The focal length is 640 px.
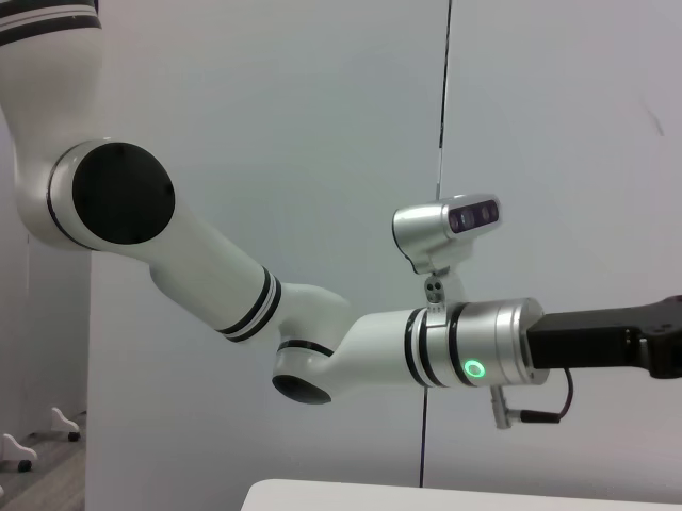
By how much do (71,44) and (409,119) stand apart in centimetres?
41.2

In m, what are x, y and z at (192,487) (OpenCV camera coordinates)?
(-0.187, 0.277, 0.782)

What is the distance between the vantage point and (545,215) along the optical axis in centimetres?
72.4

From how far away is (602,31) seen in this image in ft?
2.287

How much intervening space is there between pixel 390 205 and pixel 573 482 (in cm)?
38.7

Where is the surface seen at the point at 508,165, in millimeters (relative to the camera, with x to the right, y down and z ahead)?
(179, -102, 719)

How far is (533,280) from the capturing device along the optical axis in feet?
2.406

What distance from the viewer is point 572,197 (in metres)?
0.720

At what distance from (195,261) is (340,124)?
1.122ft

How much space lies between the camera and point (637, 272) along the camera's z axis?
2.381ft

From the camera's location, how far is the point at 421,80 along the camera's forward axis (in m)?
0.715

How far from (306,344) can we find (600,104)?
0.435 metres

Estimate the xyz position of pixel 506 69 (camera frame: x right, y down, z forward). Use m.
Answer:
(0.173, -0.205, 0.707)

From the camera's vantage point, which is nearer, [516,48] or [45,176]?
[45,176]

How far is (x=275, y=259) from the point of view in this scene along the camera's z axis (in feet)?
2.467

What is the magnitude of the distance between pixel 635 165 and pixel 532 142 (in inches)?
4.51

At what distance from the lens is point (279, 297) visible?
494 mm

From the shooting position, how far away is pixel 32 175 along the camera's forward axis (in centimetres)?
39.1

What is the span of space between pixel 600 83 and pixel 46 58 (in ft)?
1.836

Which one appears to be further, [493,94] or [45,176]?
[493,94]

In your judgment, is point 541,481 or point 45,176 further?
point 541,481
